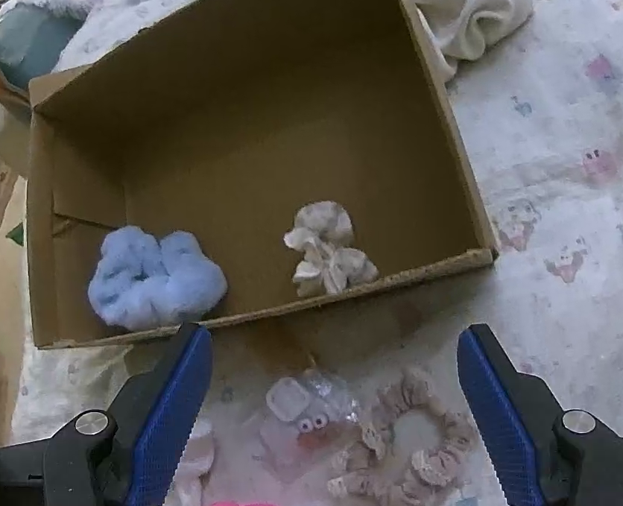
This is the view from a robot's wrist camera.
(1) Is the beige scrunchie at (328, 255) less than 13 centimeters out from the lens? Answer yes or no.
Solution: no
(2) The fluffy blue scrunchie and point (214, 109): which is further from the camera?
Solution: point (214, 109)
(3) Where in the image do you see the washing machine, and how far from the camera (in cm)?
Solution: not in the image
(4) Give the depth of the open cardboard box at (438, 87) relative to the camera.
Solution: around 17.9 centimeters
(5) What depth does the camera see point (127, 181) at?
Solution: around 38.1 centimeters
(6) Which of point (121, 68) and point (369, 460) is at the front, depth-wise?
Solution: point (369, 460)
